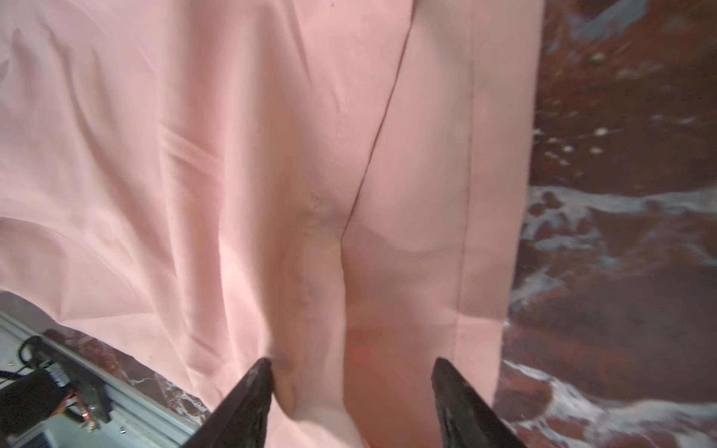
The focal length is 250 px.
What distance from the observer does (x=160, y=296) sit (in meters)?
0.15

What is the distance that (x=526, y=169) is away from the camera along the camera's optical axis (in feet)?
0.30

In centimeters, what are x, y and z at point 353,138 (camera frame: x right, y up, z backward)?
(0.1, 3.4, -10.7)

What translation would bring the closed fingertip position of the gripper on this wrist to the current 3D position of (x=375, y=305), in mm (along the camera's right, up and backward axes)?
(14, 11, -36)

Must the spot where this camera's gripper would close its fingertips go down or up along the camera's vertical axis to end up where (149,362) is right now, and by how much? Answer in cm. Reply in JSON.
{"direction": "down", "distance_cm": 6.6}

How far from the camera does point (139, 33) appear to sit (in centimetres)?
12.0

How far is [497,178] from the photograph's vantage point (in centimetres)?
9.6

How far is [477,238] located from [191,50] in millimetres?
142

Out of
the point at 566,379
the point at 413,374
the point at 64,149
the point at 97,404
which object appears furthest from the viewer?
the point at 97,404

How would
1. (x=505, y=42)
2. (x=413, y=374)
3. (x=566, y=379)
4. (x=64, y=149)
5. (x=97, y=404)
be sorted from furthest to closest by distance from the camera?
(x=97, y=404)
(x=64, y=149)
(x=413, y=374)
(x=566, y=379)
(x=505, y=42)

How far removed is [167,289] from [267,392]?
4.18 inches

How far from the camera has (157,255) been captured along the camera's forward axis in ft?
0.50

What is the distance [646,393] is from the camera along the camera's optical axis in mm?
97

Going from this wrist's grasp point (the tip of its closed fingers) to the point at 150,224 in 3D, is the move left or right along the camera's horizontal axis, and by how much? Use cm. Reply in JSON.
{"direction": "left", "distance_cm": 12.0}

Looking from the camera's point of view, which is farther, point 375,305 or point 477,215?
point 375,305

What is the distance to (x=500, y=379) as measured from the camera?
11.8 centimetres

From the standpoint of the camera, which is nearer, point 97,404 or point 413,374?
point 413,374

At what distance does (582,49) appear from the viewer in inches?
3.09

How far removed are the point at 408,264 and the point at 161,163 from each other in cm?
12.7

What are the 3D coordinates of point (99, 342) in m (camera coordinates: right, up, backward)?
(-0.302, -0.133, -0.302)

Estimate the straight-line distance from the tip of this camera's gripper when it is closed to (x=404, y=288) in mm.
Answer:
44

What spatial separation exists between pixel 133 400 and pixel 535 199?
453mm

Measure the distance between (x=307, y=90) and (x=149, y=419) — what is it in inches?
16.15

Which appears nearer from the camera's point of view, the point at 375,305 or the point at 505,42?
the point at 505,42

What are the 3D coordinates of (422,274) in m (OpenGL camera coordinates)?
(0.034, -0.021, -0.117)

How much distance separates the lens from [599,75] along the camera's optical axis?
7.8 centimetres

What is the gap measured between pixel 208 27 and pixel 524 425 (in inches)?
8.61
